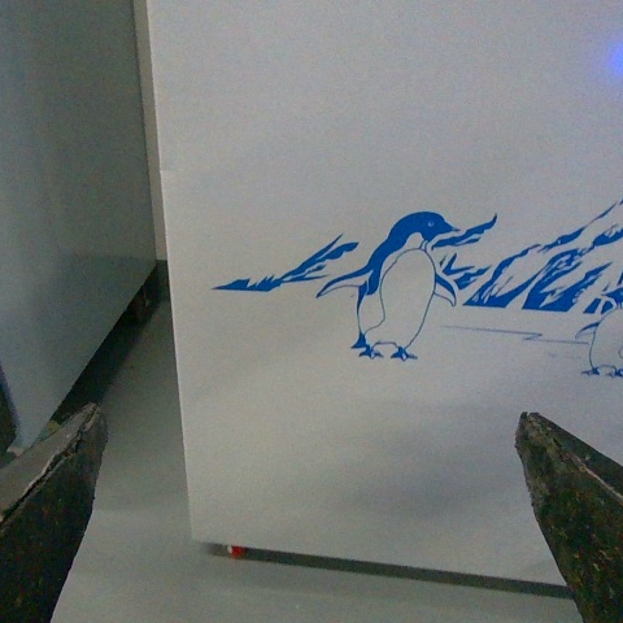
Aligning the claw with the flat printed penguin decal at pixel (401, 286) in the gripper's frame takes 91mm to the right and 98mm down.
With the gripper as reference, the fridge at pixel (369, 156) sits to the right.
